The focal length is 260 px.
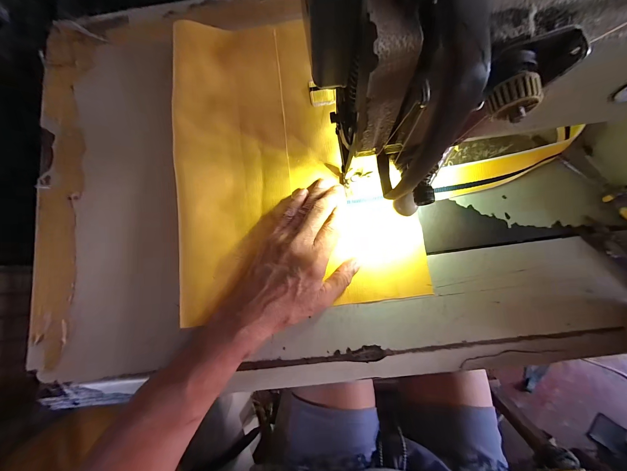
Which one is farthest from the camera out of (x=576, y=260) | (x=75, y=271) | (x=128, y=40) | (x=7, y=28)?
(x=7, y=28)

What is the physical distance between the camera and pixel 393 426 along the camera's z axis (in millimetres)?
407

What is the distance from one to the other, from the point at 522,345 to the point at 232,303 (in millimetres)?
290

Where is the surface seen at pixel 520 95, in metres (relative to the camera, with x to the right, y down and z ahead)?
(0.063, -0.043, 0.080)

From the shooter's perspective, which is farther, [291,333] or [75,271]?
[75,271]

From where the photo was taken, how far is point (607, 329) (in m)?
0.259

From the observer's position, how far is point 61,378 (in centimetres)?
28.9

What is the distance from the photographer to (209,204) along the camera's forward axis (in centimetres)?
29.3

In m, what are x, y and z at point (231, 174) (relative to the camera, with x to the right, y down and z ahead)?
(-0.095, -0.070, 0.305)

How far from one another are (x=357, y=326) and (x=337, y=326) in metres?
0.021

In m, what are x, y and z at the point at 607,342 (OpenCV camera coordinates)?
(0.290, 0.105, 0.259)

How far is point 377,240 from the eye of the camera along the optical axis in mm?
291

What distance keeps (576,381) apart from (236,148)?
127.0 cm

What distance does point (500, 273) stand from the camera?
27.1 cm

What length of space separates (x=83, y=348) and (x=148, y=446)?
14.7 centimetres

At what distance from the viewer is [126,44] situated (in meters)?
0.364

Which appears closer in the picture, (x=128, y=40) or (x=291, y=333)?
(x=291, y=333)

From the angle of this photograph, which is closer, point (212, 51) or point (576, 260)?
point (576, 260)

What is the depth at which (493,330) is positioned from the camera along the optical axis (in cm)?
26.2

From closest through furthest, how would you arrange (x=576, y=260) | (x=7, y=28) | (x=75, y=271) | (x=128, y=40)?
(x=576, y=260) → (x=75, y=271) → (x=128, y=40) → (x=7, y=28)

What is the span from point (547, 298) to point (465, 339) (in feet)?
0.309

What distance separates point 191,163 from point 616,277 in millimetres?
461

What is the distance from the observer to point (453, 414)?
393mm
